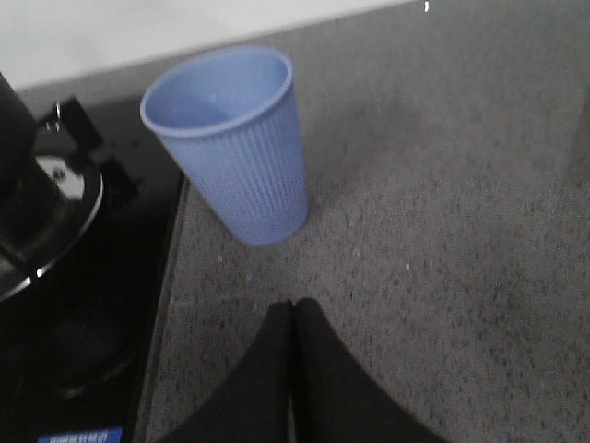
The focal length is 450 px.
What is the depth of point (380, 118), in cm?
37.4
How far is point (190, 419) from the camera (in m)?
0.067
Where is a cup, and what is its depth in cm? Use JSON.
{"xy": [235, 140], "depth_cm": 21.0}
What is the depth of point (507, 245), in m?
0.259
